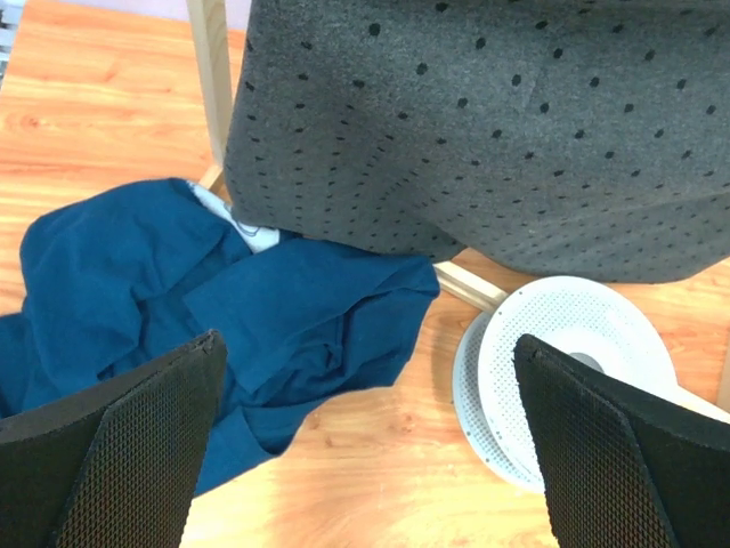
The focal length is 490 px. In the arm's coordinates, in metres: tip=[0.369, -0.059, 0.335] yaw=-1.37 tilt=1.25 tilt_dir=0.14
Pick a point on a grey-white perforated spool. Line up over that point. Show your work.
Grey-white perforated spool: pixel (564, 308)
Going straight down, the gripper lands at: (302, 424)
Error right in the picture: about 0.232 m
Error up in the picture: about 0.107 m
Picture right, in the arm's axes = (cos(yaw), sin(yaw)) = (cos(-1.37), sin(-1.37)) = (0.199, -0.980)
Picture up, in the arm's axes = (-sin(yaw), cos(yaw)) = (0.980, 0.199)
Move = error right * picture right + error up * picture up = 0.232 * (0.199, -0.980) + 0.107 * (0.980, 0.199) = (0.151, -0.206) m
Target = tip + move = (0.369, -0.059) + (0.151, -0.206) = (0.520, -0.265) m
Length of the move = sqrt(0.151^2 + (-0.206)^2) = 0.255 m
Lined up already (within 0.02 m)? 0.255 >= 0.02, so no
